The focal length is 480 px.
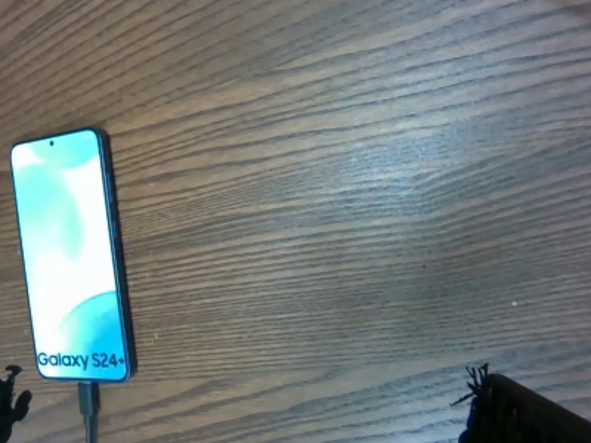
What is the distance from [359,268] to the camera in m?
0.252

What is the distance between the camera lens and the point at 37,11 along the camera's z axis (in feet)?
0.961

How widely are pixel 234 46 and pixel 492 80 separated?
132 mm

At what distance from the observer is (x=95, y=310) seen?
28.5 cm

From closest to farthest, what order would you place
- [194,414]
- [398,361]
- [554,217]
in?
1. [554,217]
2. [398,361]
3. [194,414]

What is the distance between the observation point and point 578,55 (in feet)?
0.732

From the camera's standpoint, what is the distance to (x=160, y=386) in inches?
11.24

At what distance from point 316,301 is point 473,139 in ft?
0.365

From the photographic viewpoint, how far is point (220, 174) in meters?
0.268

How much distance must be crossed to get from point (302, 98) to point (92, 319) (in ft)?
0.602

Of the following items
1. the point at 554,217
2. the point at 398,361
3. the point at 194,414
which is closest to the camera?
the point at 554,217

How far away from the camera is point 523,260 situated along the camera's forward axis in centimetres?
23.3

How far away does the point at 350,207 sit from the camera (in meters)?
0.251

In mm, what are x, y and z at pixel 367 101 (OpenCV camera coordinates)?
(35, -61, 246)

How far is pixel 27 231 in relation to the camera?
295mm

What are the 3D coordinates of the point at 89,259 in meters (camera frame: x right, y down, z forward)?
(-0.127, 0.023, 0.284)

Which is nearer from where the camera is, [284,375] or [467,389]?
[467,389]

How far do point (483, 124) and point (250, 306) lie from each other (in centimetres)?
15.0

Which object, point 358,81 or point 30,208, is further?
point 30,208

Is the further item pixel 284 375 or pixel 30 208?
pixel 30 208

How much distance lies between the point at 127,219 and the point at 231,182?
0.072 metres

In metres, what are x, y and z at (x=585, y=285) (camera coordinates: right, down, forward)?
(0.129, 0.029, 0.228)

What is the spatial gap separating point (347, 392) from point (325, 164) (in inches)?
4.75
